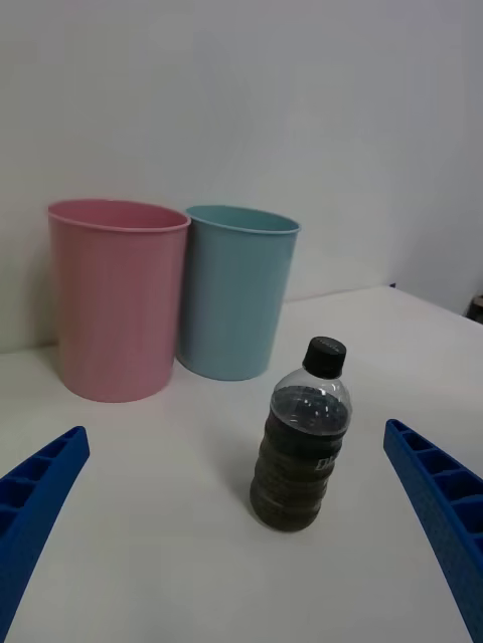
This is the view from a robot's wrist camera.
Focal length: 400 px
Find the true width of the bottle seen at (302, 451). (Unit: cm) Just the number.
6.5
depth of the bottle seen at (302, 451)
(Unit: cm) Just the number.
31.9
